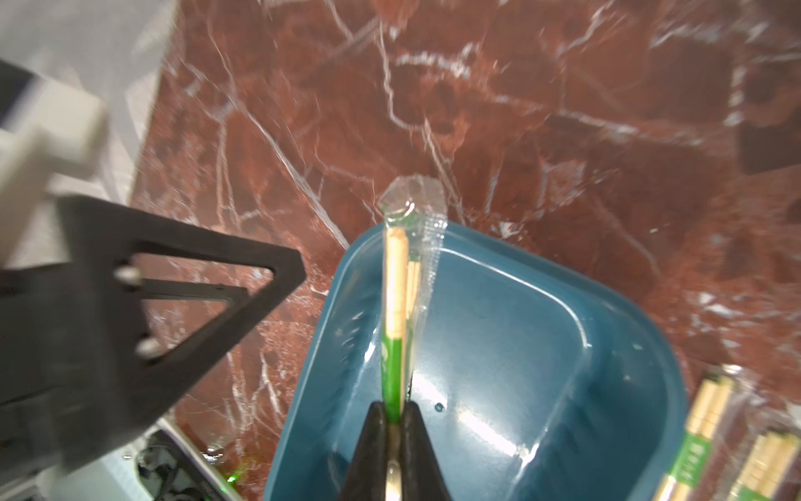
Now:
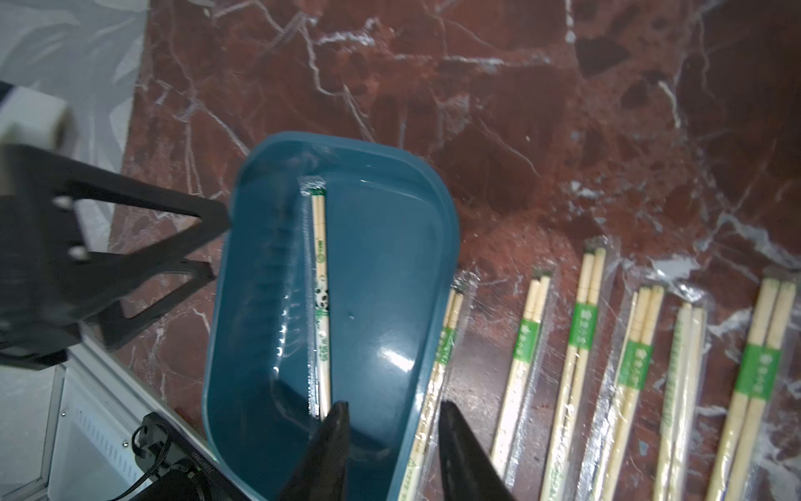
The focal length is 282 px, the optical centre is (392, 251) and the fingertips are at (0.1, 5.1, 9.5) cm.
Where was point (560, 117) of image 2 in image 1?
[700, 214]
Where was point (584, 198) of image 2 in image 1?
[714, 315]
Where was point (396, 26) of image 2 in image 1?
[501, 60]
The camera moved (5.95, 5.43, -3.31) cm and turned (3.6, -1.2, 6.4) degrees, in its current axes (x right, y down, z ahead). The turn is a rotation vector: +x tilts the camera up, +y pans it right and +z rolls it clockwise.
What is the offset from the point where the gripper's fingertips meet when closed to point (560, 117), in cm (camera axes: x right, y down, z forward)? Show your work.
Match in image 1: (700, 214)
Lens distortion: small
With the camera's turn undone = (700, 214) rotated by (-3.6, 1.2, -6.4) degrees = (705, 196)
Shift in x = 705 - 560 = 145 px
Pixels from centre = 705 - 392 = 313 px
Depth = (focal length · move right - pixels from centre · move ahead) / shift = (282 · 5.95 - 313 · (-3.31)) / 145 = (1677.9 - (-1036.03)) / 145 = 2713.93 / 145 = 18.7 cm
Right of the camera ≈ 11.1 cm
Down from the camera ≈ -8.3 cm
Offset = (right, down, depth) - fingertips = (11.1, -8.3, 18.7) - (0.1, 5.1, 9.5) = (11.0, -13.4, 9.2) cm
Between the fingers? no
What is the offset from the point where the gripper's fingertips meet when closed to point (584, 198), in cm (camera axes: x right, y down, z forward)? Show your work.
Match in image 1: (714, 315)
Lens distortion: small
With the camera's turn undone = (714, 315) rotated by (-3.6, 1.2, -6.4) degrees = (739, 297)
Shift in x = 739 - 584 = 155 px
Pixels from centre = 739 - 392 = 347 px
Depth = (focal length · move right - pixels from centre · move ahead) / shift = (282 · 5.95 - 347 · (-3.31)) / 155 = (1677.9 - (-1148.57)) / 155 = 2826.47 / 155 = 18.2 cm
Right of the camera ≈ 12.4 cm
Down from the camera ≈ -3.2 cm
Offset = (right, down, depth) - fingertips = (12.4, -3.2, 18.2) - (0.1, 5.1, 9.5) = (12.3, -8.3, 8.7) cm
Between the fingers? no
